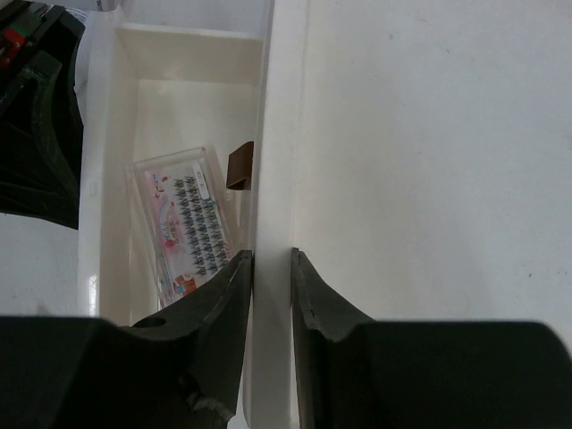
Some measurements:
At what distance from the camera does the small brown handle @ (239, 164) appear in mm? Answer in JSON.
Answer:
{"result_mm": 200}
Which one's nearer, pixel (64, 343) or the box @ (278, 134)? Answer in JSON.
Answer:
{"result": "pixel (64, 343)"}
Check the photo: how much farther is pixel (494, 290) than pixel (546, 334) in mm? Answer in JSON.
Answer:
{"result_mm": 150}
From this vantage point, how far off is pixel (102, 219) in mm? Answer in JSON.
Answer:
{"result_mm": 249}
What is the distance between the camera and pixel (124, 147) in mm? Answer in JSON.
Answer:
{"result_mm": 296}
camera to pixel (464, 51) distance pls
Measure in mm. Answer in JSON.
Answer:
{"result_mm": 197}
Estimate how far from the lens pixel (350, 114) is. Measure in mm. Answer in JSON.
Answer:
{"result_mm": 182}
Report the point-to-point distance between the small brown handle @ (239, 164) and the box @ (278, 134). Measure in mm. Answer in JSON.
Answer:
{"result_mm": 51}
